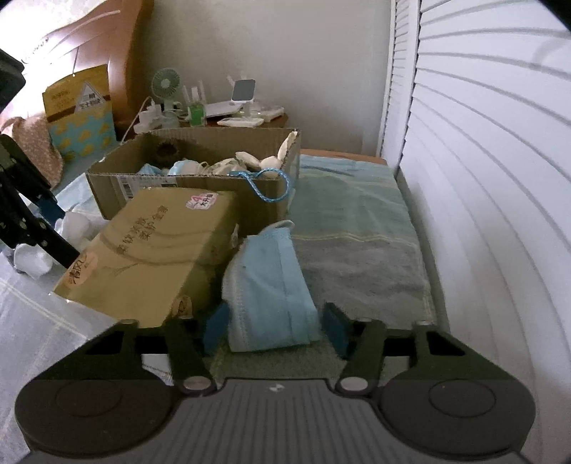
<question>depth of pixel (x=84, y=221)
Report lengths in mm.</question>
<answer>Roughly 188 mm.</answer>
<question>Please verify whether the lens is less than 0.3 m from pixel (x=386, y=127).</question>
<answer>no</answer>
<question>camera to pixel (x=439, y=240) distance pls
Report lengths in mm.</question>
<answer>Depth: 229 mm.</answer>
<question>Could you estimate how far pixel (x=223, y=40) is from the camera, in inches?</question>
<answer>It's roughly 28.4 in from the lens.</answer>
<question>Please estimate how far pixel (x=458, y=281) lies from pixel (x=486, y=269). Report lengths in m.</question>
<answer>About 0.043 m.</answer>
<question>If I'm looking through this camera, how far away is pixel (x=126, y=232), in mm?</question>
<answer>Looks like 166 mm.</answer>
